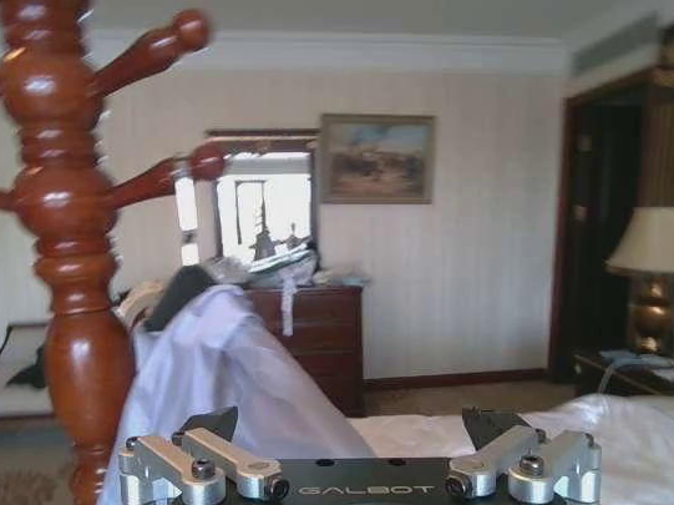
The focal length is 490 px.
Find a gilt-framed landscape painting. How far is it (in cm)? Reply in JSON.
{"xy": [376, 158], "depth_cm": 347.5}
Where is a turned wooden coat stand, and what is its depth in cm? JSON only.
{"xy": [61, 197], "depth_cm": 40.9}
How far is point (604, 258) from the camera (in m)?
3.61
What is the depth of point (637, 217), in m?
2.45
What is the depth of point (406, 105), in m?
3.45
